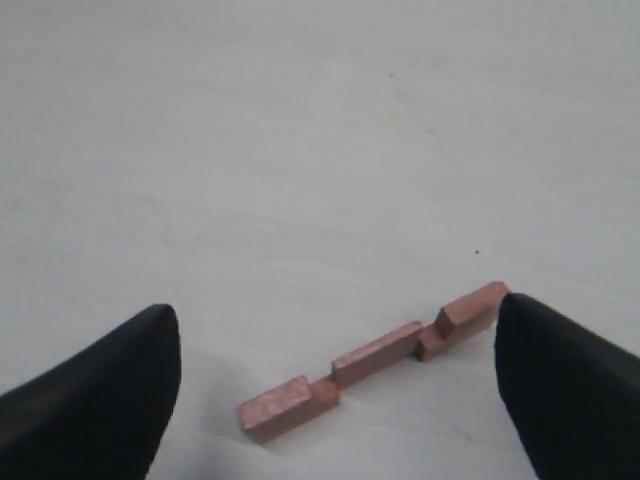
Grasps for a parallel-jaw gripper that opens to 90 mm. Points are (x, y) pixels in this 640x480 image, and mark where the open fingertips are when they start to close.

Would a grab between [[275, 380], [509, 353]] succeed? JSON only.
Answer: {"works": false, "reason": "finger_hits_object"}

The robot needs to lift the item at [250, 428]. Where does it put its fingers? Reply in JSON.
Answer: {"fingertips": [[355, 328], [400, 409]]}

